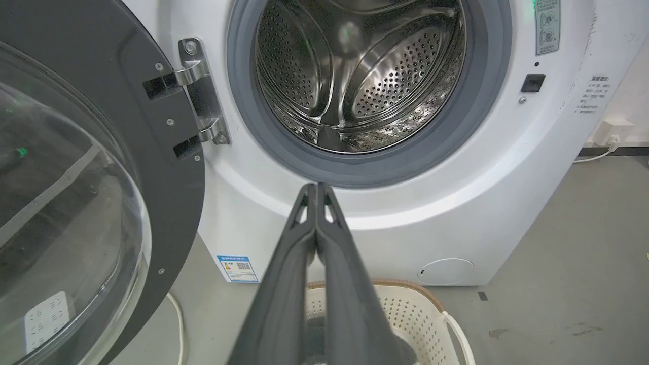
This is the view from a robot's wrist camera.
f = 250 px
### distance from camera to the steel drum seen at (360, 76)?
Somewhere near 40.2 cm.

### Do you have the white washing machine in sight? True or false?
True.

